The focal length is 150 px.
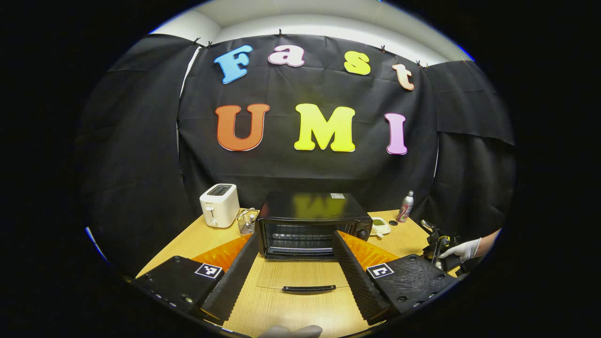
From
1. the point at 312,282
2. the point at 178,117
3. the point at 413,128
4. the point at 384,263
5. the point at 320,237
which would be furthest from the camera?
the point at 413,128

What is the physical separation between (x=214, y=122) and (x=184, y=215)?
2.121 ft

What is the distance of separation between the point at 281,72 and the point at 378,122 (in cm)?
62.6

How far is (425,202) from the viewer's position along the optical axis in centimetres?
76.0

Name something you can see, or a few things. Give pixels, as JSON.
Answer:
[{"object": "counter", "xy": [300, 310]}, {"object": "pale ceiling strip", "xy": [324, 21]}, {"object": "open oven", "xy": [313, 225]}]

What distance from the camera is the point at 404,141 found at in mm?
718

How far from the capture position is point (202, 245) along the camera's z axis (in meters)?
0.389

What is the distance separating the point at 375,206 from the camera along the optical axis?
2.630 feet

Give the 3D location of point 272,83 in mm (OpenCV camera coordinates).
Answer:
(-143, -537, 660)

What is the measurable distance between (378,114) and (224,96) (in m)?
0.876

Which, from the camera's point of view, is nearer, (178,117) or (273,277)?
(273,277)

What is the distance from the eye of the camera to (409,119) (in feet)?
2.242

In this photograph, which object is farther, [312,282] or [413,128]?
[413,128]

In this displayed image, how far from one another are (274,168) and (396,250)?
27.27 inches

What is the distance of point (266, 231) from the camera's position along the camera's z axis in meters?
0.381

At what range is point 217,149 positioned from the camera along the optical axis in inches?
27.76

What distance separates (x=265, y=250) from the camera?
1.277ft

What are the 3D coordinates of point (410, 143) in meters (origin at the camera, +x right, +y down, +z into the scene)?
(0.679, -0.200, 0.722)
